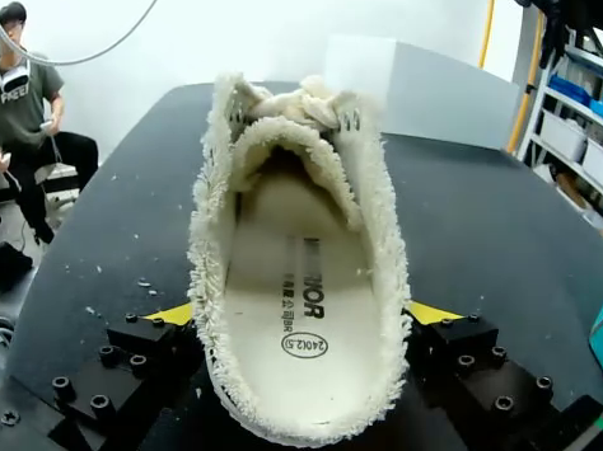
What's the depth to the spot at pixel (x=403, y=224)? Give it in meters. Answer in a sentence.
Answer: The spot at pixel (x=403, y=224) has a depth from the camera of 0.203 meters.
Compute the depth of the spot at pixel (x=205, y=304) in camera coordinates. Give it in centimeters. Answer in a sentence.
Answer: Relative to the camera, the spot at pixel (x=205, y=304) sits at a depth of 7.9 centimeters.
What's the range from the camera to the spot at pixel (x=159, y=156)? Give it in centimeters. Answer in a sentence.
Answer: The camera sees the spot at pixel (x=159, y=156) at a depth of 25.6 centimeters.
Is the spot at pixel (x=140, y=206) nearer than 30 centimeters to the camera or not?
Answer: yes
